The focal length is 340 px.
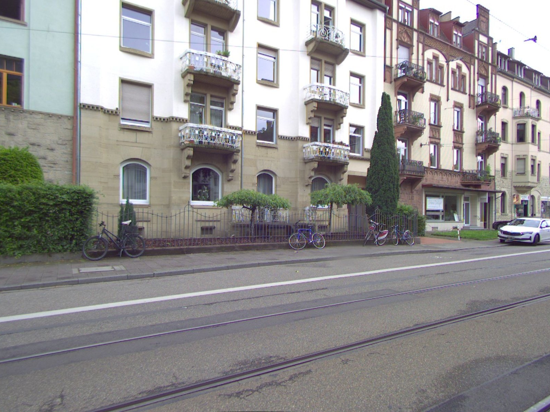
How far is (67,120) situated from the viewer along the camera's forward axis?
14173 mm

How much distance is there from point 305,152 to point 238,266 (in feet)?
41.8

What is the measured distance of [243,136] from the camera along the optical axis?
62.8ft

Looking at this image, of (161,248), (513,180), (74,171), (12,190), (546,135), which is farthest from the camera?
(546,135)

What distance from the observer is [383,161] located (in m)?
17.3

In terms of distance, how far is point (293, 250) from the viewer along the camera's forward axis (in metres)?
12.4

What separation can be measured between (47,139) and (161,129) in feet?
16.1

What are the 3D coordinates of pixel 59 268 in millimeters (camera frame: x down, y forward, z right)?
(1467, 8002, -5281)

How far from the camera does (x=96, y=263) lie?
8.70 metres

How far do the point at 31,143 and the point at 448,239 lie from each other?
20982 millimetres

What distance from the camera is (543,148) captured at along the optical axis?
41.3 metres

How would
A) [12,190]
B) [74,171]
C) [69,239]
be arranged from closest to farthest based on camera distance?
[12,190]
[69,239]
[74,171]

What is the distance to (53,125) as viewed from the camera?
546 inches

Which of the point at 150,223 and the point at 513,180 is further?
the point at 513,180

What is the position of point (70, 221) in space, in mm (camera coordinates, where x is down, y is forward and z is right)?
(427, 9187, -5724)

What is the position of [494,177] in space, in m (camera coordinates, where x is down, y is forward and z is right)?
(-2.75, 34.92, 21.81)

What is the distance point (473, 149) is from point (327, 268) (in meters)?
29.7

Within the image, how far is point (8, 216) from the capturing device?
837cm

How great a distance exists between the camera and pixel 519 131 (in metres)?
38.9

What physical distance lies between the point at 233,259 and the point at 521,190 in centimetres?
3946

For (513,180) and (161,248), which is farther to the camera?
(513,180)

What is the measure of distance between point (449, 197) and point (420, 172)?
10.5m

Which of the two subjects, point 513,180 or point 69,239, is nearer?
point 69,239
